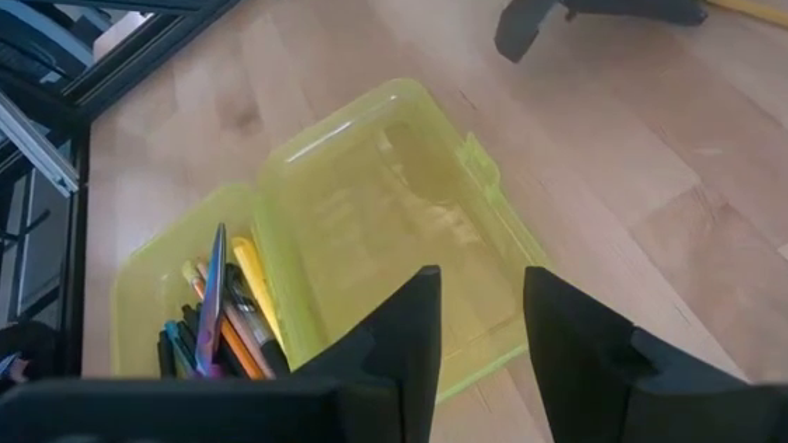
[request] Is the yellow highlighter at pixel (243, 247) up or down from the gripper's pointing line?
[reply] down
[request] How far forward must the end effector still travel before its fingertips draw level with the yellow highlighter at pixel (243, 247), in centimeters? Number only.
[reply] 21.5
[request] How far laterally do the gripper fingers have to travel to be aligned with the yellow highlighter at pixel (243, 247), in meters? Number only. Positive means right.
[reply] -0.161
